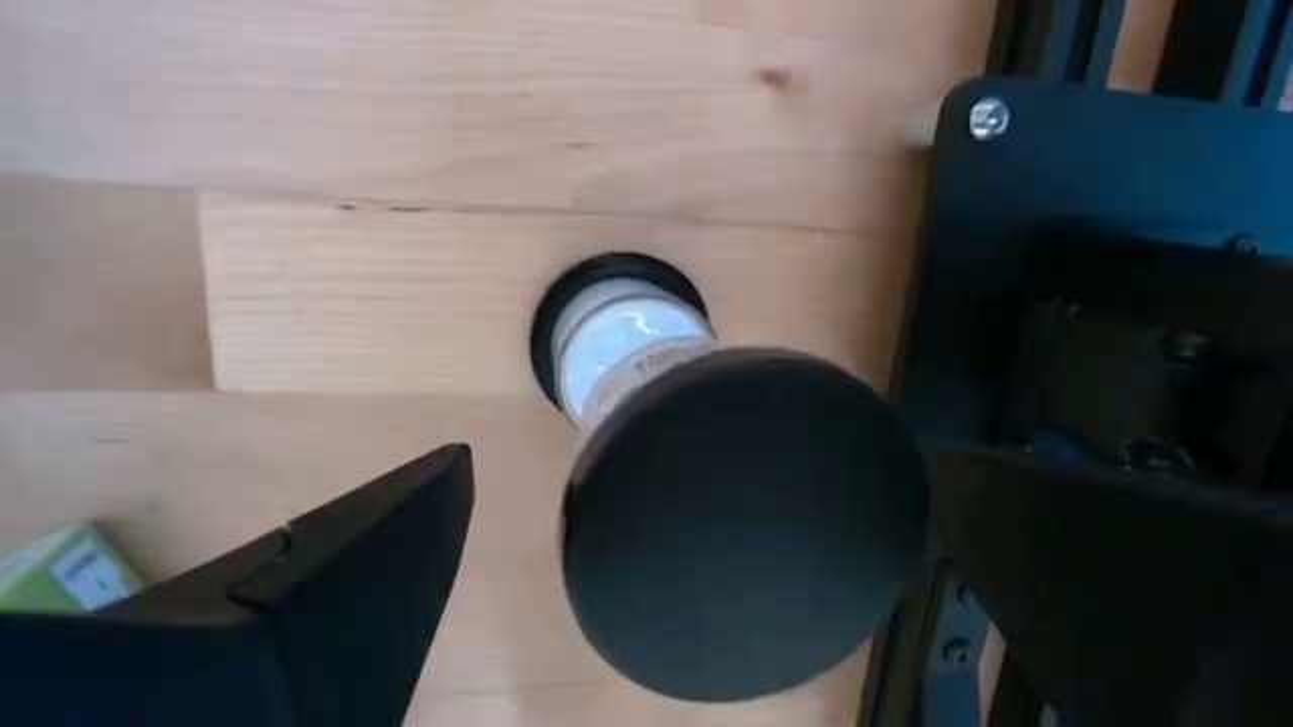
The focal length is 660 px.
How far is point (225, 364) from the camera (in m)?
0.154
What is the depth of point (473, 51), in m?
0.146
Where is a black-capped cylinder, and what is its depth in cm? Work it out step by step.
Pixel: (738, 513)
Edge pixels: (566, 492), (913, 442)
Apparent size = sqrt((913 - 566)**2 + (492 - 442)**2) = 351 px
Actual size ~ 4.3 cm
Depth = focal length * actual size / apparent size = 660 * 4.3 / 351 = 8.1 cm
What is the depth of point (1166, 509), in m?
0.069
